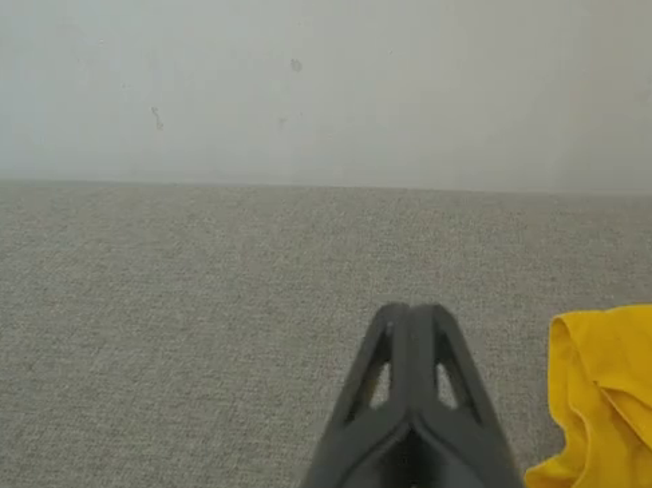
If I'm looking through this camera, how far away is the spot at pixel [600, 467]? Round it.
About 19 centimeters.
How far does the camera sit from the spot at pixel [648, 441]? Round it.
Roughly 19 centimeters.
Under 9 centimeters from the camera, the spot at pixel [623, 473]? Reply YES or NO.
NO
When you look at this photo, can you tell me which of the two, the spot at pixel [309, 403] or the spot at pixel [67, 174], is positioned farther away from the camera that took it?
I'd go with the spot at pixel [67, 174].
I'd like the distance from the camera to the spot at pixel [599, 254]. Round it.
Maybe 34 centimeters.
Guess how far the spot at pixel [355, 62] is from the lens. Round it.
I'd say 51 centimeters.
